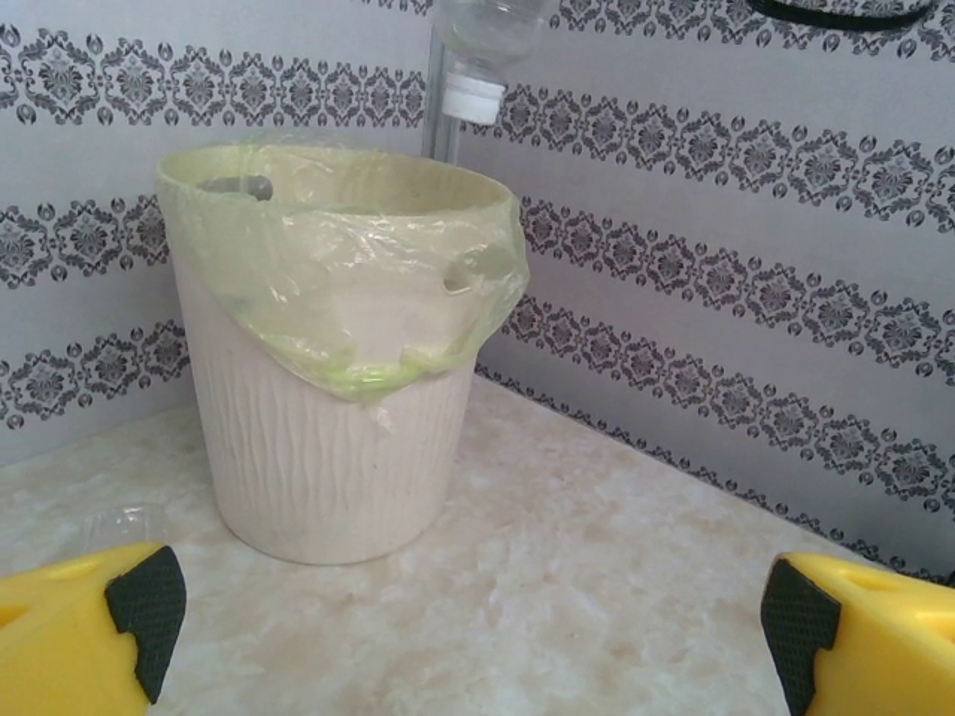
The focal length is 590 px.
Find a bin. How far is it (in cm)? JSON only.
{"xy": [346, 275], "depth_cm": 34.5}
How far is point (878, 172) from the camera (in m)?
0.543
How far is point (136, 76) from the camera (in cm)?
51.9
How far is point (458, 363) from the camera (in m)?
0.424
